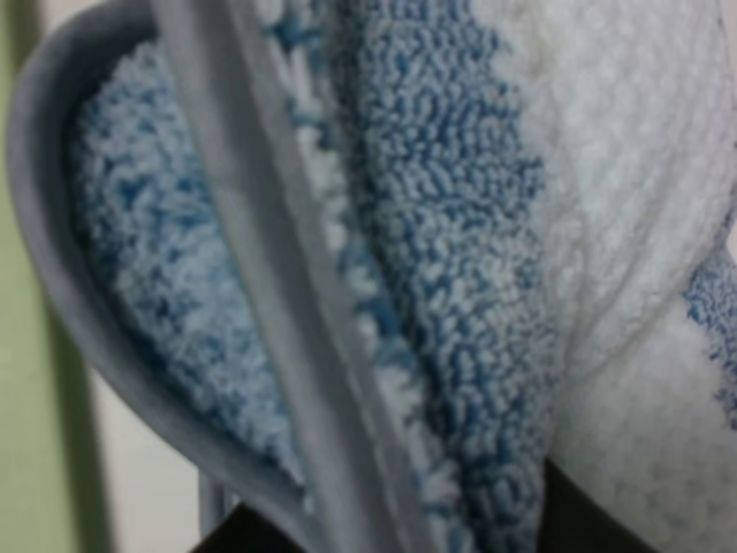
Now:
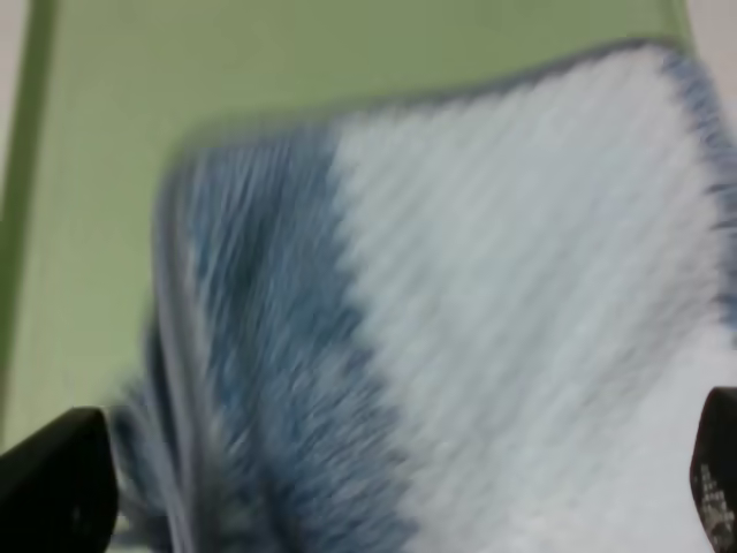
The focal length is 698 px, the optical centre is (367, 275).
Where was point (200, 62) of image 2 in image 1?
out of view
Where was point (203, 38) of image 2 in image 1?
out of view
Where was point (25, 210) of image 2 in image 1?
out of view
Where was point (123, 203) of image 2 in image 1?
out of view
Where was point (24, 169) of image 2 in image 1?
out of view
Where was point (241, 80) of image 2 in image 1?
out of view
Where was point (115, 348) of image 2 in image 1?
out of view
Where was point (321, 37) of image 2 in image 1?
out of view
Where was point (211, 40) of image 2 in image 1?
out of view
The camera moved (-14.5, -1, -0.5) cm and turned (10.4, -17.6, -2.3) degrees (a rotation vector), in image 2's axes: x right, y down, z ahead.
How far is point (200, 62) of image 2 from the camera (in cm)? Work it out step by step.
Match in image 1: out of view, so can't triangulate
Depth by eye ≈ 32.2 cm
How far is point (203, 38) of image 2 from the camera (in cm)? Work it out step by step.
Match in image 1: out of view, so can't triangulate
Depth by eye ≈ 32.7 cm
